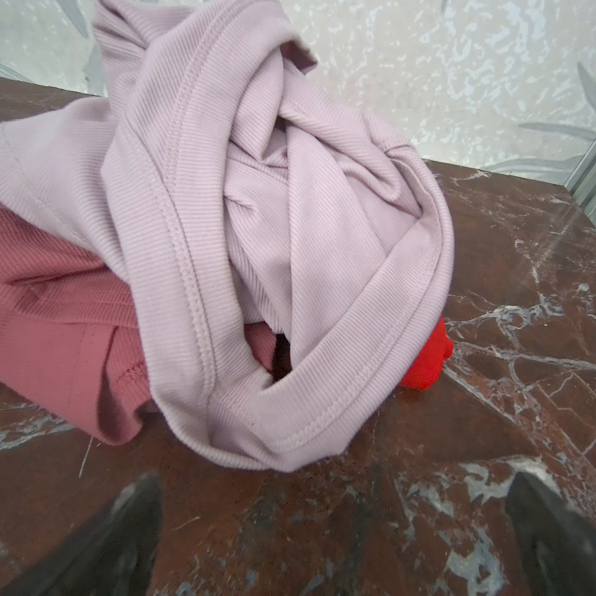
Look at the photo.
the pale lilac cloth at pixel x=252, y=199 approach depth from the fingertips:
3.0 inches.
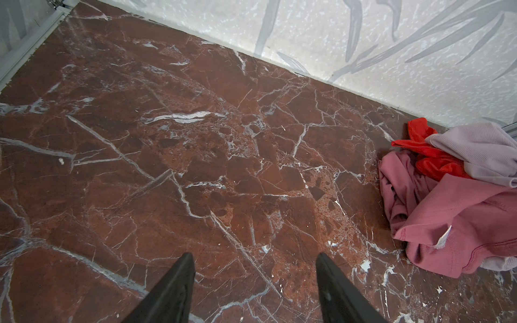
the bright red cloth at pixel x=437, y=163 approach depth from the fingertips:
9.1 inches.
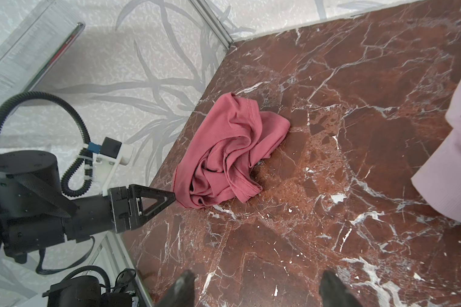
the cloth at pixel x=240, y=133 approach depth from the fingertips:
13.0 inches.
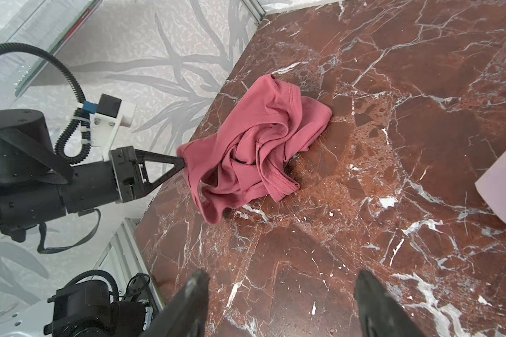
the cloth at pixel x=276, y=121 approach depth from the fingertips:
12.7 inches.
